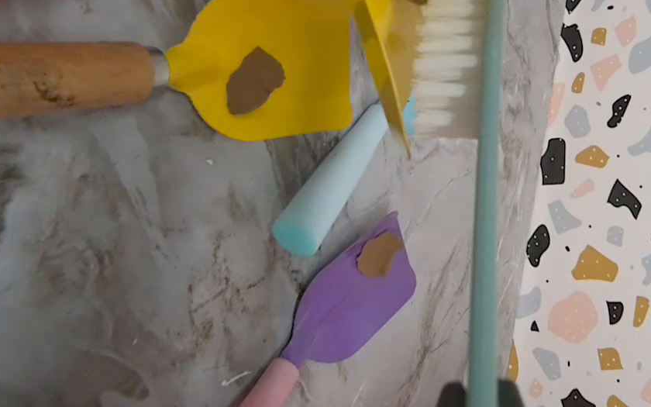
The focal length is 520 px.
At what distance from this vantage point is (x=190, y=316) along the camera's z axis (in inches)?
11.18

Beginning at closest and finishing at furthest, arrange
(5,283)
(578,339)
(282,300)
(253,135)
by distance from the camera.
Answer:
(5,283) → (253,135) → (282,300) → (578,339)

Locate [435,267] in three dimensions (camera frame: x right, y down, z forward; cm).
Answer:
(9.4, 5.0, 44.5)

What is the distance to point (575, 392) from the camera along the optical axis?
598 mm

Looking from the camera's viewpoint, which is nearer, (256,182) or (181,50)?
(181,50)

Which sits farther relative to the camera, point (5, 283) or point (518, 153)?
point (518, 153)

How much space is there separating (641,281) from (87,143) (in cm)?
55.4

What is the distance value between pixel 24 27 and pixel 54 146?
40 millimetres

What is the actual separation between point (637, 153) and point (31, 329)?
0.563 metres

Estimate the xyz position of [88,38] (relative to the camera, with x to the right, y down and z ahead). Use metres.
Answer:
(-0.085, -0.060, 0.225)

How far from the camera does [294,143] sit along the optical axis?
0.306 metres

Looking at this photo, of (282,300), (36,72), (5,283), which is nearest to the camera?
(36,72)

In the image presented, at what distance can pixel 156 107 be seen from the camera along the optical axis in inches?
9.78

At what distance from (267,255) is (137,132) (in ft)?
0.313

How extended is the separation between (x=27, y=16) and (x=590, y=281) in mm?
578

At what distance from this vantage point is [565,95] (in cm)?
60.5

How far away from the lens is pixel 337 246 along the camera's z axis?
0.350m

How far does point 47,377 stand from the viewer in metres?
0.246

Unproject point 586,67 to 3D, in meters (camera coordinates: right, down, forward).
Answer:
(0.323, -0.155, 0.586)

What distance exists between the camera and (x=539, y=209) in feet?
2.068

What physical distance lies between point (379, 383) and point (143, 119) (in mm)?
256

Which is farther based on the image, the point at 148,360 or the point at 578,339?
the point at 578,339

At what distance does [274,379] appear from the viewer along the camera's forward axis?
31.3cm
